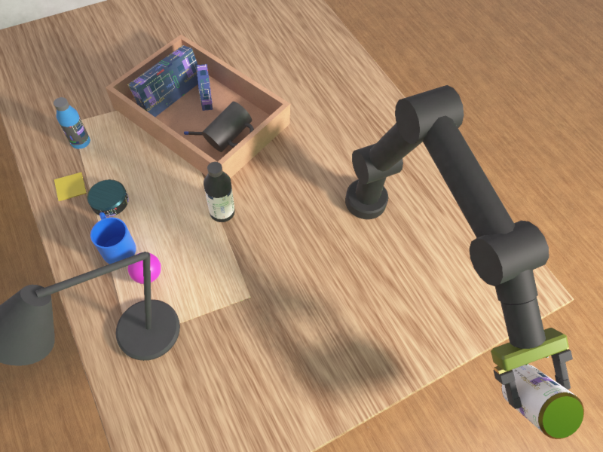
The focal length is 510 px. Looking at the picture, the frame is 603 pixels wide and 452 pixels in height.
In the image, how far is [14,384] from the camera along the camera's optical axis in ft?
5.210

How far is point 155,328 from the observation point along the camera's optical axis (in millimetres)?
1026

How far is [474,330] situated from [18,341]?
841 mm

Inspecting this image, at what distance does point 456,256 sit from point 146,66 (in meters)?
0.908

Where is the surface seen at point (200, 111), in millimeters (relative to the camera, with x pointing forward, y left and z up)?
(1339, 265, 298)

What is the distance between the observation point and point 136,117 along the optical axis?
4.168 feet

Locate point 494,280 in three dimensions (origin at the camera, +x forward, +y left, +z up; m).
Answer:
(0.748, -0.281, -0.080)

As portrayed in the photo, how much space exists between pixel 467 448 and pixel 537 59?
1.819m

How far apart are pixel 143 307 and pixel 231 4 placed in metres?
0.993

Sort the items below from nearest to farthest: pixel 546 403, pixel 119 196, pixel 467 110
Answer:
pixel 546 403, pixel 119 196, pixel 467 110

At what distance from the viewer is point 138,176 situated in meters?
1.229

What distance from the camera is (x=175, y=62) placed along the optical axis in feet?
4.227

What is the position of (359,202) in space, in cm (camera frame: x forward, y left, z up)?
(118.2, -13.5, 5.5)

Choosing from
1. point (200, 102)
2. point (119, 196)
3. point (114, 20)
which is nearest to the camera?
point (119, 196)

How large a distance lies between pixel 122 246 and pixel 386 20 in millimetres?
1966

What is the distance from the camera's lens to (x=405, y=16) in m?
2.546

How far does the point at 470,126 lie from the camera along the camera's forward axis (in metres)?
2.200

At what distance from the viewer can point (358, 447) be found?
1.542 m

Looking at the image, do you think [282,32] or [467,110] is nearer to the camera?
[282,32]

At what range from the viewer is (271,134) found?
128.6cm

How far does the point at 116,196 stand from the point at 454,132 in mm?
753

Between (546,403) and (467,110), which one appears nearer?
(546,403)

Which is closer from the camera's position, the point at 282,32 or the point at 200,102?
the point at 200,102
